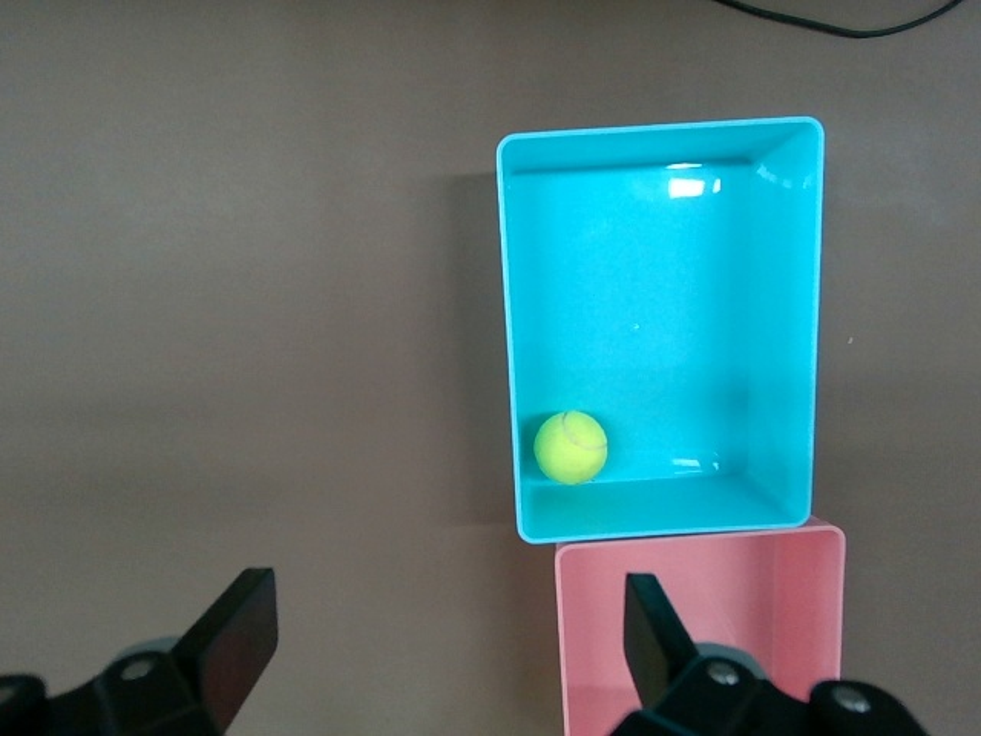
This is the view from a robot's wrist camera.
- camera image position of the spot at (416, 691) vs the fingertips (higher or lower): lower
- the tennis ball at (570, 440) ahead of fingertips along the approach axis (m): 0.355
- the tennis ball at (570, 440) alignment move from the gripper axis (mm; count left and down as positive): -81, 44
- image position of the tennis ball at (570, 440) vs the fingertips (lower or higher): higher
